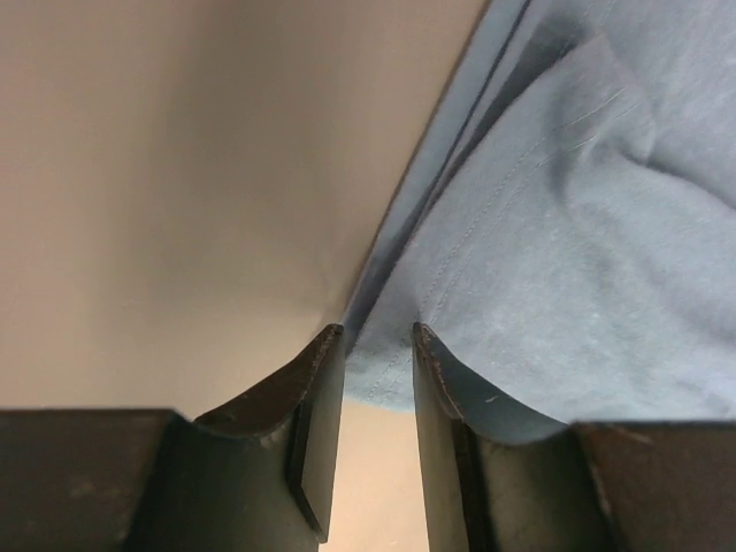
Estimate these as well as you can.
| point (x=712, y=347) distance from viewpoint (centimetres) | 19 |
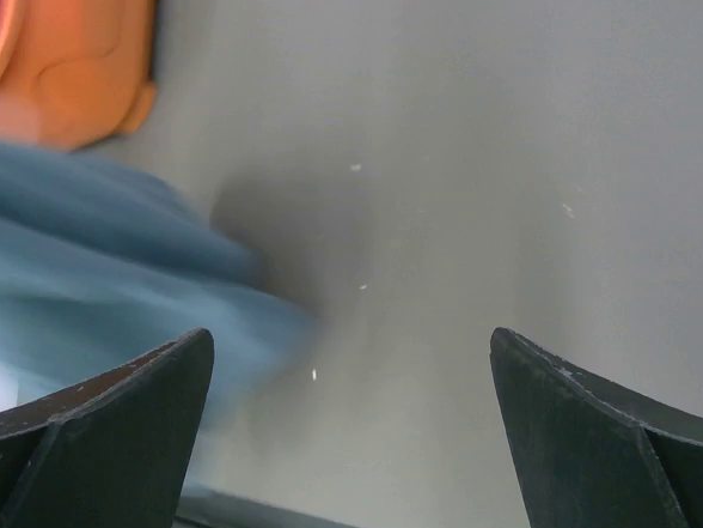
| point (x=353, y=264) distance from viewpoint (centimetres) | 41 |
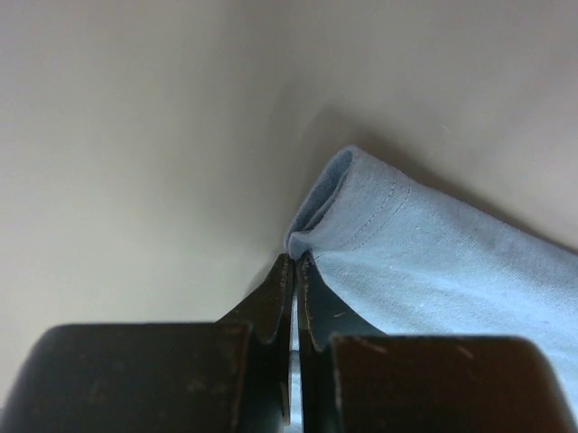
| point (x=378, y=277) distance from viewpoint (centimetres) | 16 |
